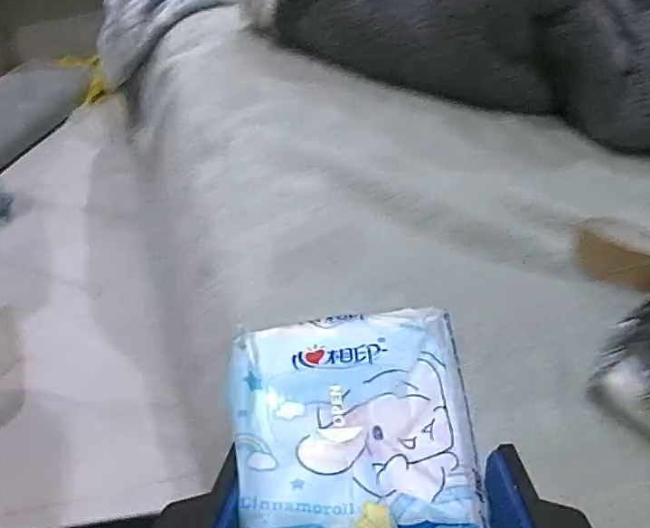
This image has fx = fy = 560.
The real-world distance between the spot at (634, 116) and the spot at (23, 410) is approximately 767 mm.
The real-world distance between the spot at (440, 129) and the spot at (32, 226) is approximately 854 mm.
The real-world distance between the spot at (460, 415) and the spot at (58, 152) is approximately 1245 mm.
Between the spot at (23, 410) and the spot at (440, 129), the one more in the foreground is the spot at (440, 129).
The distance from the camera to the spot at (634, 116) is 367 mm.
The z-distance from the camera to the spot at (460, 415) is 113 mm.
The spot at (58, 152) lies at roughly 1143 mm from the camera.
